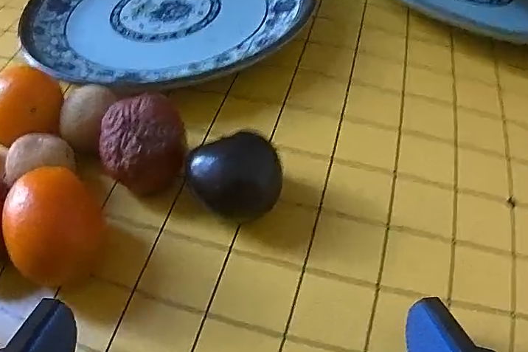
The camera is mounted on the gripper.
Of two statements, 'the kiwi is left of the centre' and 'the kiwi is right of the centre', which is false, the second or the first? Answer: the second
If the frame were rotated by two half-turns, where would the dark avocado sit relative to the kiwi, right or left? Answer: right
